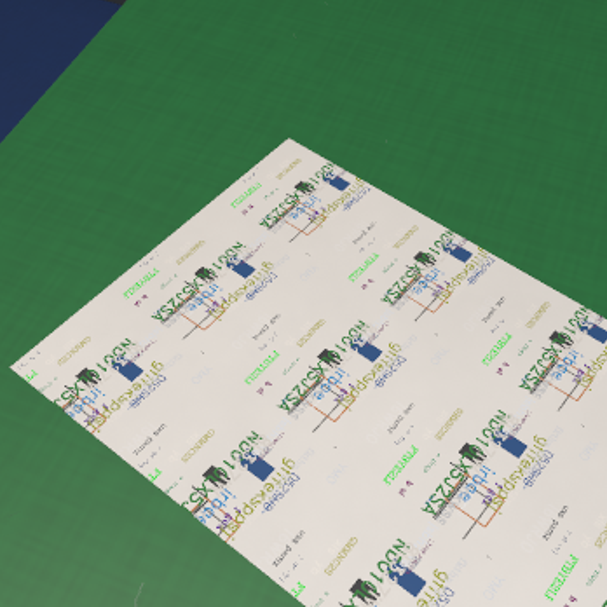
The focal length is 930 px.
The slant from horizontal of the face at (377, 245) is 0°.
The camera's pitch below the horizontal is 53°.
